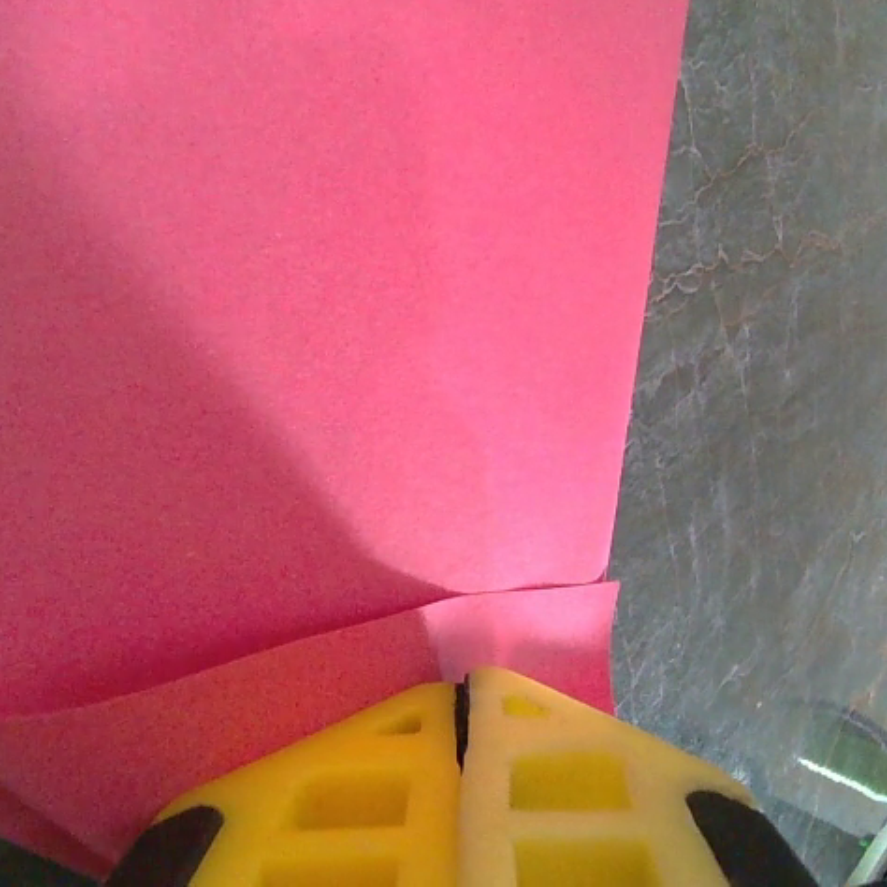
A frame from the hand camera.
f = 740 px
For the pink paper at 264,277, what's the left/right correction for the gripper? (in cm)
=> left: 2.0
